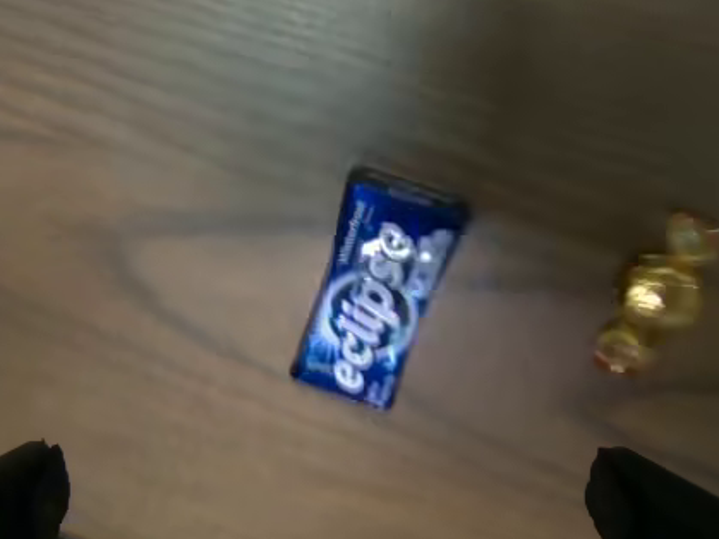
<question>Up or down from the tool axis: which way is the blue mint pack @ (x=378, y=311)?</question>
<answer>down</answer>
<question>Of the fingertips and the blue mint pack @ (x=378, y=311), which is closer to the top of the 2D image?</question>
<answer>the blue mint pack @ (x=378, y=311)</answer>
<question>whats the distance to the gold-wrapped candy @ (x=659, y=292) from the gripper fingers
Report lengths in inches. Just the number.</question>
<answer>5.0</answer>
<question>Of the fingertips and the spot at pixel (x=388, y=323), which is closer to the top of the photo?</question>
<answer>the spot at pixel (x=388, y=323)</answer>
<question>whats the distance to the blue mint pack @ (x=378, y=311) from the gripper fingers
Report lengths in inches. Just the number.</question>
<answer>3.9</answer>
